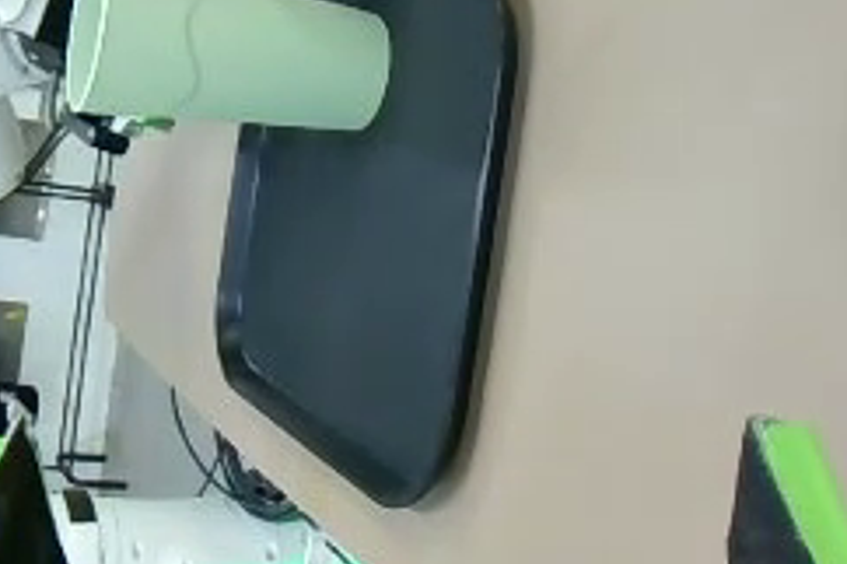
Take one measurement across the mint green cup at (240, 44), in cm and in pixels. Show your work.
Actual size ≈ 16.7 cm
Opposite edges: (70, 29), (387, 57)
Apparent size = √((387 − 70)² + (57 − 29)²) = 318 px
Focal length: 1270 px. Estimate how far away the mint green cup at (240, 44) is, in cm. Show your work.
Distance from the camera = focal length × actual size ÷ apparent size = 1270 × 16.7 ÷ 318 = 66.7 cm
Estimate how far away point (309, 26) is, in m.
0.65
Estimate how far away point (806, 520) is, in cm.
11.0
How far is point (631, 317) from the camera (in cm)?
45.1
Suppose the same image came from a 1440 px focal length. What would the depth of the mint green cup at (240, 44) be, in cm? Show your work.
Distance from the camera = focal length × actual size ÷ apparent size = 1440 × 16.7 ÷ 318 = 75.6 cm
